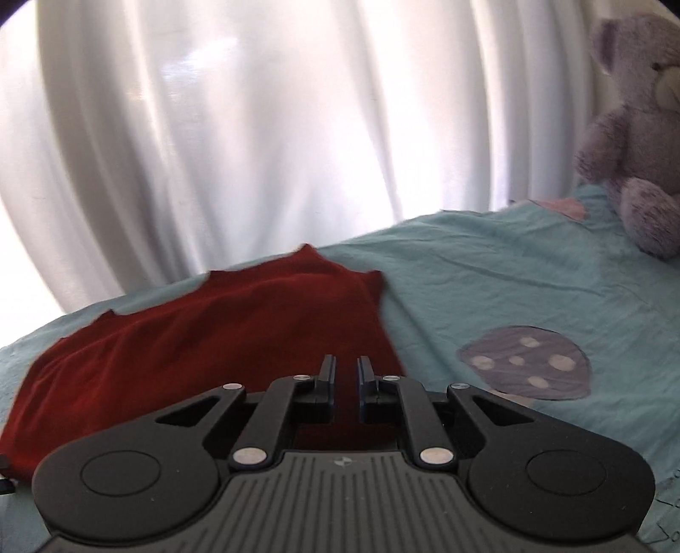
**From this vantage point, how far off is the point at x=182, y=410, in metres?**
In camera coordinates, the point at x=182, y=410 has a depth of 0.073 m.

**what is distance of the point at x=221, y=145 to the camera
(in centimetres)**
The point at x=221, y=145 is at a depth of 37.8 cm.

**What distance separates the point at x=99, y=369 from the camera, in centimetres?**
The distance from the camera to the point at x=99, y=369 is 25.6 cm.

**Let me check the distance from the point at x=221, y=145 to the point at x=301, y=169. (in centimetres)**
The vector from the point at x=221, y=145 to the point at x=301, y=169 has a length of 12.0 cm.

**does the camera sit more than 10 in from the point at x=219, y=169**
yes

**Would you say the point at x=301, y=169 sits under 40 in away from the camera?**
yes

